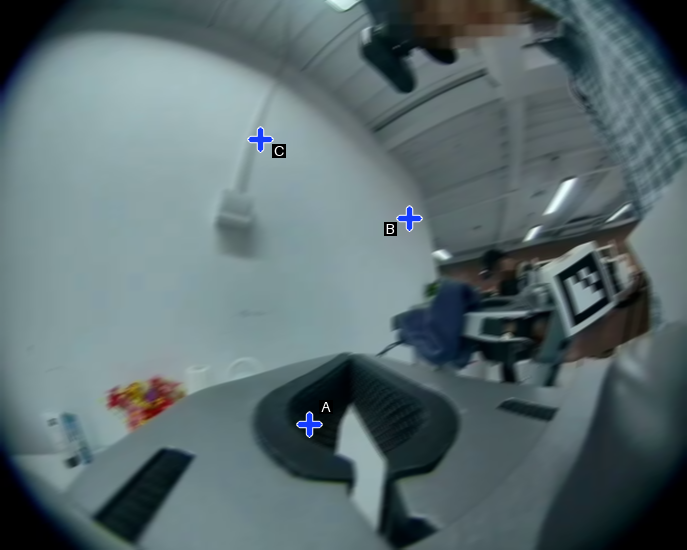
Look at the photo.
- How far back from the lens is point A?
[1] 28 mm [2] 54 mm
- 2
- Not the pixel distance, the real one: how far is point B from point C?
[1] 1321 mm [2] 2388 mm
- 1
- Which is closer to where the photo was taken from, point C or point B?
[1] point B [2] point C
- 2
